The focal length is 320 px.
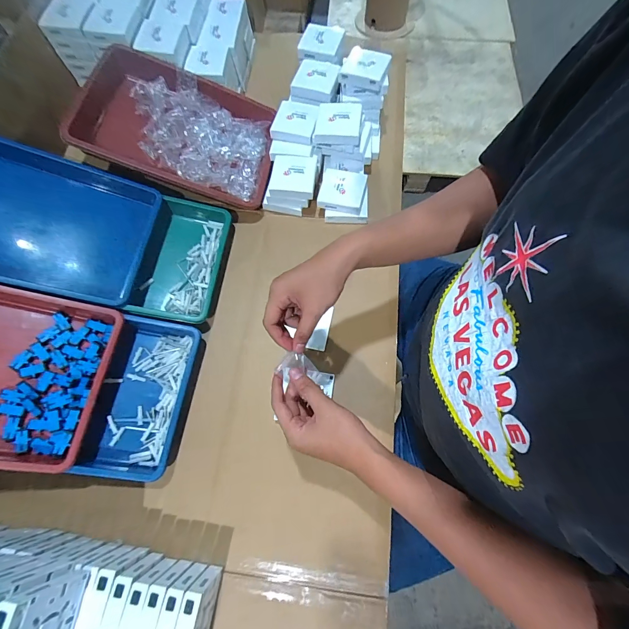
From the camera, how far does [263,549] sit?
0.459m

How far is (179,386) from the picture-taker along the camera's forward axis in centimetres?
53.2

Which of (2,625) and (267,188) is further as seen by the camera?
(267,188)

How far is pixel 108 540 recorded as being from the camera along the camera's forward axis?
1.523ft

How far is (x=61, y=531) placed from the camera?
46.8 centimetres

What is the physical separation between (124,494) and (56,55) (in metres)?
0.844

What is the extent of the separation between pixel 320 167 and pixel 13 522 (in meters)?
0.797

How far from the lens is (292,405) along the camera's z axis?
419 millimetres

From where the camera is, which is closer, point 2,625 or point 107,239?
point 2,625

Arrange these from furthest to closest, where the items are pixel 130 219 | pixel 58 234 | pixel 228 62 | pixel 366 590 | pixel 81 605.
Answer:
pixel 228 62
pixel 130 219
pixel 58 234
pixel 366 590
pixel 81 605

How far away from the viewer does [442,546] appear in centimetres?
32.0

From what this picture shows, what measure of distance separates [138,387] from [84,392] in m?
0.072

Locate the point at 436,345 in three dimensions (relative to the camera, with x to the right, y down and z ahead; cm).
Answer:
(13.1, 3.3, 34.2)

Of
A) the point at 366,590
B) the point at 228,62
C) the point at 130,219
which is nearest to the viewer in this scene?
the point at 366,590

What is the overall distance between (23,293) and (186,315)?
22.6 cm

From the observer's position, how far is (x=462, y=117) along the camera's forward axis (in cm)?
167.4

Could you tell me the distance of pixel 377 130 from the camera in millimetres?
701

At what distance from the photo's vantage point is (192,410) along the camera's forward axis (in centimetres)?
52.7

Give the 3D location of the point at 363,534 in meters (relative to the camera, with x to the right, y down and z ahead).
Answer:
(0.071, 0.319, 0.460)

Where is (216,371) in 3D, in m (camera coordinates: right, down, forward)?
(-0.169, 0.098, 0.546)

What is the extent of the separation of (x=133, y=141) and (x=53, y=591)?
2.241ft

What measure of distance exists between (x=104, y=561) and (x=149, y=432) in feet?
0.533

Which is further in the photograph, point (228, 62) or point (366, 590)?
point (228, 62)
